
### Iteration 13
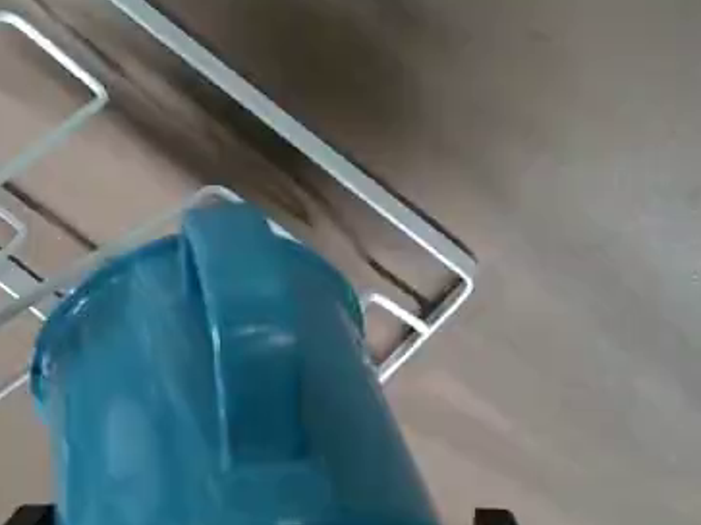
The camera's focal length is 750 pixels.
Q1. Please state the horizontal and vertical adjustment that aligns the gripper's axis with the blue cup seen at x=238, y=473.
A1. Move 1 millimeter left and 27 millimeters up.


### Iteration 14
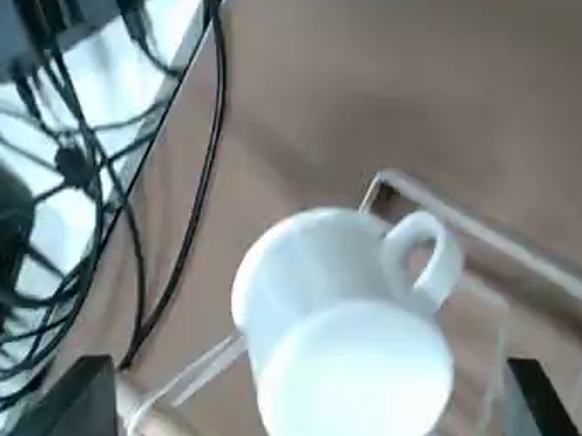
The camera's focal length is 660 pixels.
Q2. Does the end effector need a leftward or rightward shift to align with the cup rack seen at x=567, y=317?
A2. Confirmed: right.

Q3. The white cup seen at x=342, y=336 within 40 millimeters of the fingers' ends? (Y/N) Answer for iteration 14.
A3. N

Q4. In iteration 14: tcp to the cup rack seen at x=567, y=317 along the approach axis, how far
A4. Looks like 185 millimeters.

